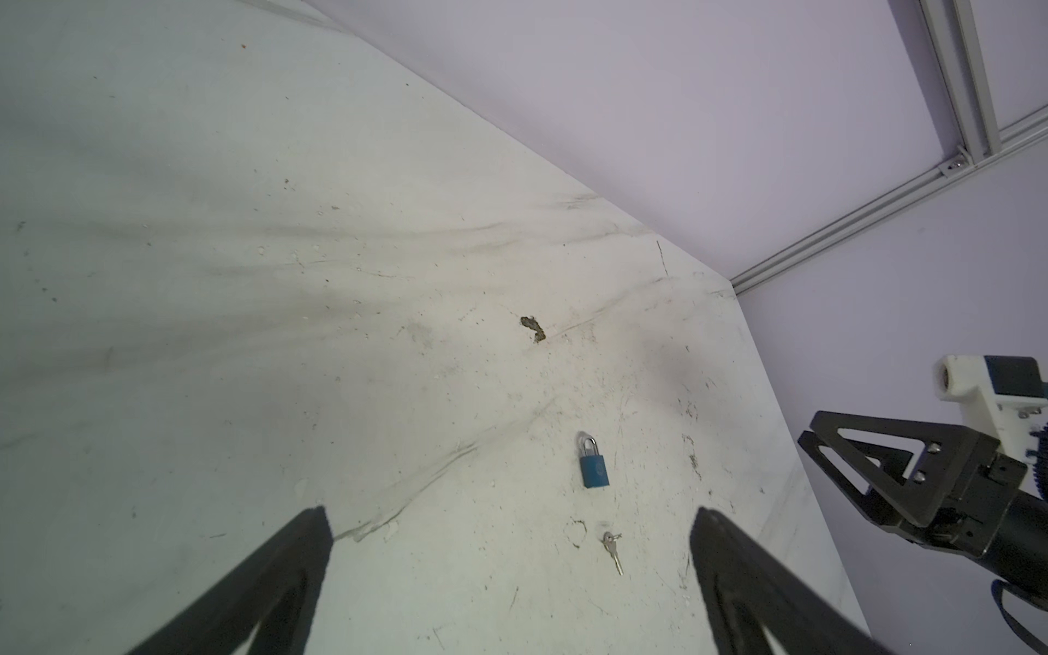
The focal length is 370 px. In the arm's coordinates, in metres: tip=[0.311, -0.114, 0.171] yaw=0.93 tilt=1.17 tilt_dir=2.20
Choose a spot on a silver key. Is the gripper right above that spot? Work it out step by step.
Silver key: at (609, 537)
Going straight down, the gripper lands at: (341, 571)
Error right in the image ~ 0.210 m
Error up in the image ~ 0.027 m
Image right, in the arm's axes = (cos(yaw), sin(yaw)) = (cos(0.93), sin(0.93)) = (0.598, 0.802)
Image up, in the arm's axes = (-sin(yaw), cos(yaw)) = (-0.802, 0.598)
Move = error right * image right + error up * image up = 0.210 * (0.598, 0.802) + 0.027 * (-0.802, 0.598) = (0.104, 0.185) m
Target = tip + move = (0.311, -0.114) + (0.104, 0.185) = (0.415, 0.071) m
Length of the move = sqrt(0.104**2 + 0.185**2) = 0.212 m
Lined up (within 0.02 m)? 0.212 >= 0.02, so no
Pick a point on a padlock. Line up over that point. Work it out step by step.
Padlock: at (591, 460)
Going straight down, the gripper lands at: (341, 571)
Error right in the image ~ 0.187 m
Error up in the image ~ 0.081 m
Image right, in the arm's axes = (cos(yaw), sin(yaw)) = (cos(0.93), sin(0.93)) = (0.598, 0.802)
Image up, in the arm's axes = (-sin(yaw), cos(yaw)) = (-0.802, 0.598)
Move = error right * image right + error up * image up = 0.187 * (0.598, 0.802) + 0.081 * (-0.802, 0.598) = (0.047, 0.198) m
Target = tip + move = (0.311, -0.114) + (0.047, 0.198) = (0.358, 0.084) m
Length of the move = sqrt(0.047**2 + 0.198**2) = 0.204 m
Lined up to begin with (within 0.02 m)? 0.204 >= 0.02, so no
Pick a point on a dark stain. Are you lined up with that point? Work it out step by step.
Dark stain: at (529, 321)
Going straight down, the gripper lands at: (341, 571)
Error right in the image ~ 0.128 m
Error up in the image ~ 0.199 m
Image right, in the arm's axes = (cos(yaw), sin(yaw)) = (cos(0.93), sin(0.93)) = (0.598, 0.802)
Image up, in the arm's axes = (-sin(yaw), cos(yaw)) = (-0.802, 0.598)
Move = error right * image right + error up * image up = 0.128 * (0.598, 0.802) + 0.199 * (-0.802, 0.598) = (-0.083, 0.222) m
Target = tip + move = (0.311, -0.114) + (-0.083, 0.222) = (0.228, 0.108) m
Length of the move = sqrt((-0.083)**2 + 0.222**2) = 0.237 m
Lined up (within 0.02 m)? 0.237 >= 0.02, so no
